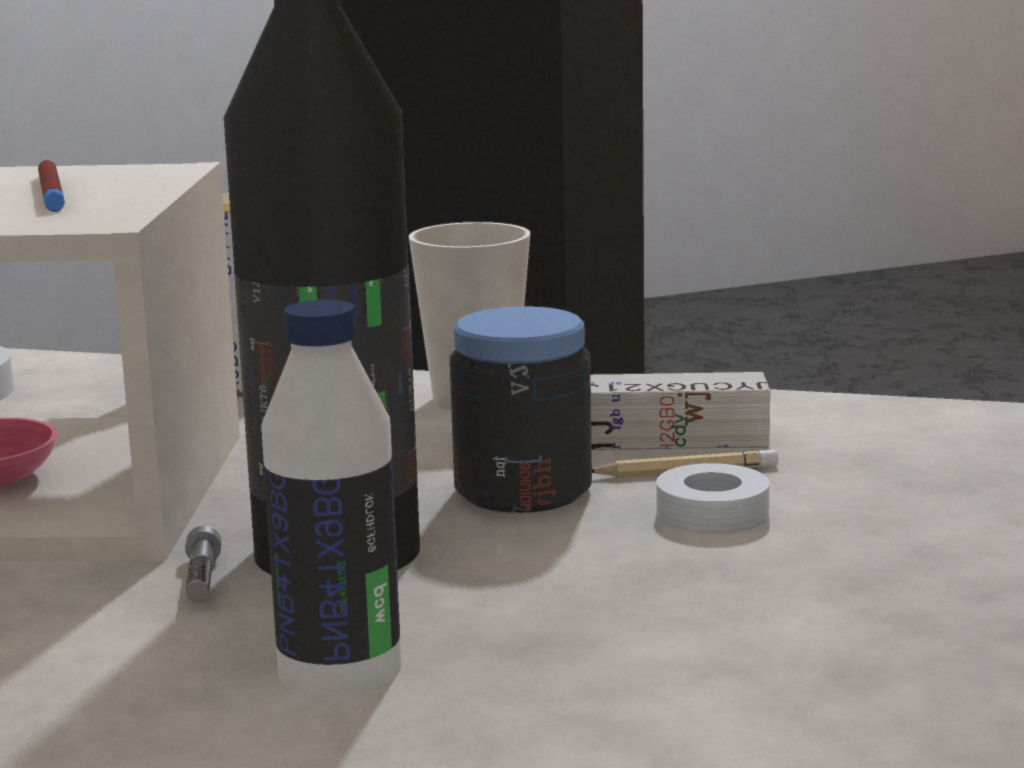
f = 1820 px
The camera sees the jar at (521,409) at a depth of 99.4 cm.
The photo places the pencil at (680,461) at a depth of 106.9 cm.
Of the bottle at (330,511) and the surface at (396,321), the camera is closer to the bottle at (330,511).
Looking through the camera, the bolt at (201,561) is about 91.9 cm away.
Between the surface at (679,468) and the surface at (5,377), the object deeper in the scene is the surface at (5,377).
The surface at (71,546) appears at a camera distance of 96.2 cm.
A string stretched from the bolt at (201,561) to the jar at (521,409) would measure 19.4 cm.
